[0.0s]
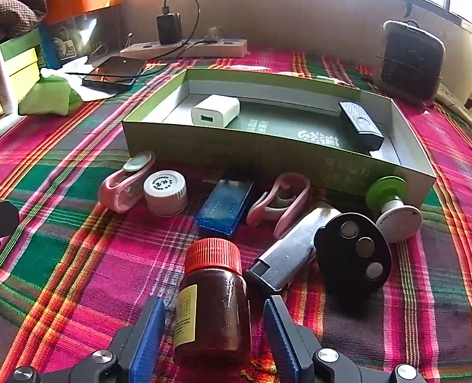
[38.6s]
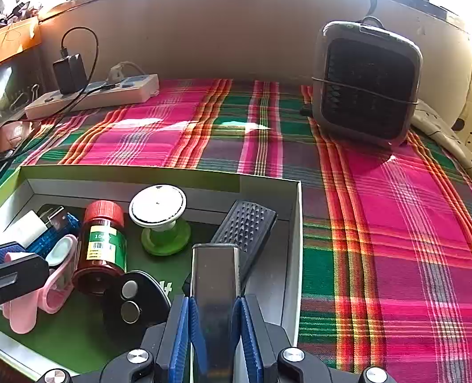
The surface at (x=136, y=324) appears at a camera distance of 11.0 centimetres.
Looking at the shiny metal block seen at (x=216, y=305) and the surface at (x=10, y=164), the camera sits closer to the shiny metal block seen at (x=216, y=305).
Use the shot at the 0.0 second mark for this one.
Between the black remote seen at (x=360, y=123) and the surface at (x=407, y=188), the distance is 8.3 centimetres.
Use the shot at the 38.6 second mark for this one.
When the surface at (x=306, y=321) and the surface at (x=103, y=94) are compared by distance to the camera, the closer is the surface at (x=306, y=321).
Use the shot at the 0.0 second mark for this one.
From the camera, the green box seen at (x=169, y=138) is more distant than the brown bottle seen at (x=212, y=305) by 9.9 centimetres.
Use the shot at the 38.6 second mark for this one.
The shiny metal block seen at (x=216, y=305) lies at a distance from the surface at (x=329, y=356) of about 6.8 centimetres.
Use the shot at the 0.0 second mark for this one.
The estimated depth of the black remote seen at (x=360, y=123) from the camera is 23.2 centimetres.
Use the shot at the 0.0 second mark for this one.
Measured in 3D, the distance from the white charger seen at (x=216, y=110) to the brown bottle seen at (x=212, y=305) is 18.3 centimetres.
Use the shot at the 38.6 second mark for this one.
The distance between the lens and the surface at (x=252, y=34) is 42.7 centimetres.
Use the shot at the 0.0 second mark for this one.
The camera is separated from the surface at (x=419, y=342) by 10.9 centimetres.
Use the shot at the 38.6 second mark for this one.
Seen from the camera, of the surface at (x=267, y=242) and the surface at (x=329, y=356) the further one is the surface at (x=267, y=242).
